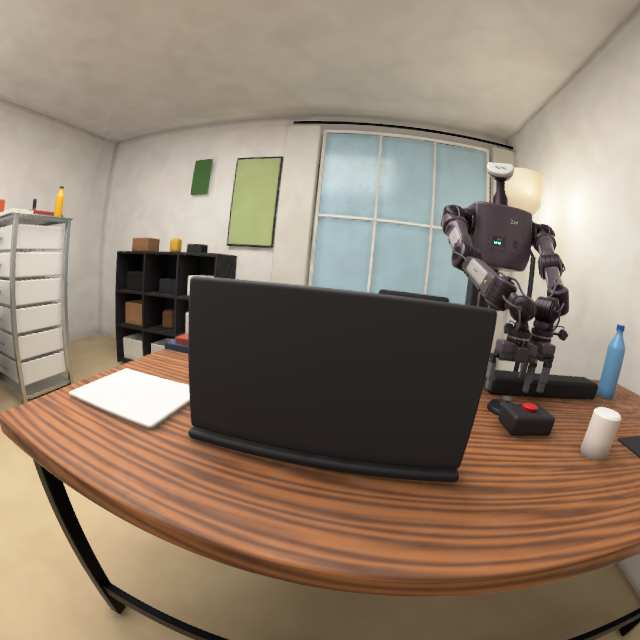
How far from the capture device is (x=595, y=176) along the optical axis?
1.185m

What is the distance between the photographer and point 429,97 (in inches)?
81.36

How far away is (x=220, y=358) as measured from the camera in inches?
17.88

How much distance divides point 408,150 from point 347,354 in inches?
112.23

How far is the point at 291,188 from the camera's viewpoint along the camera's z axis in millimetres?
2722

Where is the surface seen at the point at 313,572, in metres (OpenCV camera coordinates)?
(-0.007, 0.271, 0.253)

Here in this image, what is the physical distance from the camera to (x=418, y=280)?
9.010ft

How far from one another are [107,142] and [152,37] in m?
2.412

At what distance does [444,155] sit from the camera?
8.276 ft

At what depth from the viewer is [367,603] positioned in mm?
721

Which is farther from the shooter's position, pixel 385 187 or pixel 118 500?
pixel 385 187

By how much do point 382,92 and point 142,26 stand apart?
78.94 inches

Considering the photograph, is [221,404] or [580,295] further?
[580,295]

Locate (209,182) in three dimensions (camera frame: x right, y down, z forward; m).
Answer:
(-1.221, -1.519, 3.026)

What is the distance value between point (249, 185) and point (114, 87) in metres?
1.789

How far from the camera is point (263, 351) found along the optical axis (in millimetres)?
440

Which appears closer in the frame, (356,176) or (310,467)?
(310,467)

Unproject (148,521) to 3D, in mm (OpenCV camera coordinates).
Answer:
(-213, 251, 284)

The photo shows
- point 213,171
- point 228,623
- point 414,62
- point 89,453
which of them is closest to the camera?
point 89,453

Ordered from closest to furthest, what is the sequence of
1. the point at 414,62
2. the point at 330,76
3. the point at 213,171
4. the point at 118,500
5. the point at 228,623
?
1. the point at 118,500
2. the point at 228,623
3. the point at 414,62
4. the point at 330,76
5. the point at 213,171

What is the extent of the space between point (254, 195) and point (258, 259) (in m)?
0.669

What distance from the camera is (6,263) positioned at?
1.321 metres

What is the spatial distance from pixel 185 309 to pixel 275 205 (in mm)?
1335
